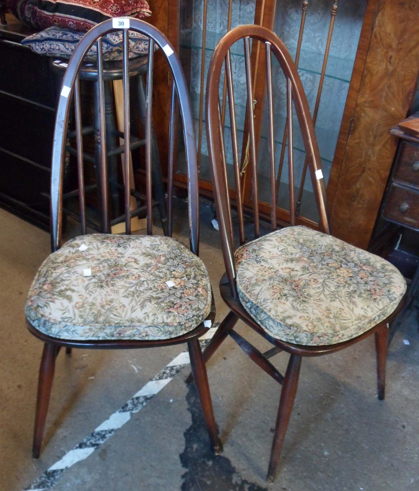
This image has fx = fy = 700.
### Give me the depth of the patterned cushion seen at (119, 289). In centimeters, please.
148.8 cm or so.

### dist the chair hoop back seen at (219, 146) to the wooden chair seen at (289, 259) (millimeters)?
Around 308 mm, point to point.

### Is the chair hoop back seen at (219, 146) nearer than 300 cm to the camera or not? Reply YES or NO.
YES

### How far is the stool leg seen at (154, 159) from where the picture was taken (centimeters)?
About 218.5 cm.

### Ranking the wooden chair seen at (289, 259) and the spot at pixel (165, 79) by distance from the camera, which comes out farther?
The spot at pixel (165, 79) is farther.

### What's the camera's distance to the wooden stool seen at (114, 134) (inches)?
It's about 85.7 in away.

